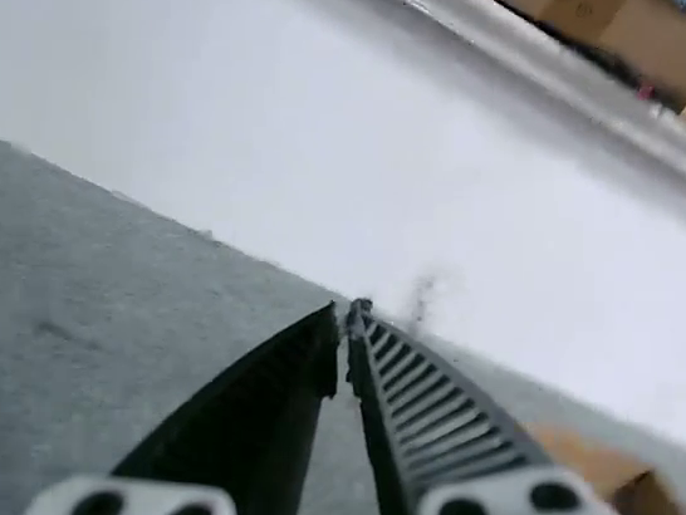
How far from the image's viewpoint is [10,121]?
44.5 cm

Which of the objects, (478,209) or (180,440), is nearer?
(180,440)

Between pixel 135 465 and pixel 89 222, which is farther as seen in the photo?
pixel 89 222

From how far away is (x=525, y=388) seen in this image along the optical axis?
0.535m

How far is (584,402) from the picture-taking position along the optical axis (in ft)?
1.866

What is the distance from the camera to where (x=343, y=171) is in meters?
0.462

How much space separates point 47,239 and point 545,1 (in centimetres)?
36.9

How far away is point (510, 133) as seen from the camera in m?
0.444

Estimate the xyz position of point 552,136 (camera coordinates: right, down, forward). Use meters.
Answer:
(0.166, -0.096, 0.445)

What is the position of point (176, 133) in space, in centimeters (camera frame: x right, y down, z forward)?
(-13.1, -9.8, 44.8)

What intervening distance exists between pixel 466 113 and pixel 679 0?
15.4cm

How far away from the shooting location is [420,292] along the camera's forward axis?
51.3cm

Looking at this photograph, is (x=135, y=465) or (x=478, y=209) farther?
(x=478, y=209)

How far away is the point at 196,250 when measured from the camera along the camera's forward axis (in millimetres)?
460

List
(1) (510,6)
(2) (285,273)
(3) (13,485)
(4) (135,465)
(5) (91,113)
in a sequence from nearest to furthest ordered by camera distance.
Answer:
(4) (135,465)
(3) (13,485)
(1) (510,6)
(5) (91,113)
(2) (285,273)

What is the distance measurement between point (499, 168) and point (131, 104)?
11.62 inches

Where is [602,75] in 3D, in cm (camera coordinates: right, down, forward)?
(18.2, -12.7, 39.2)

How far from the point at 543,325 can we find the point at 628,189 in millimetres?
145

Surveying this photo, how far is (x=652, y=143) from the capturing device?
0.430 m

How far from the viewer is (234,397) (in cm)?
10.3

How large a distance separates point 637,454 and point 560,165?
284 millimetres

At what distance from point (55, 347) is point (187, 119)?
209mm

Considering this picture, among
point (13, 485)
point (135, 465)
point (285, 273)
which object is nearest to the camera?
point (135, 465)
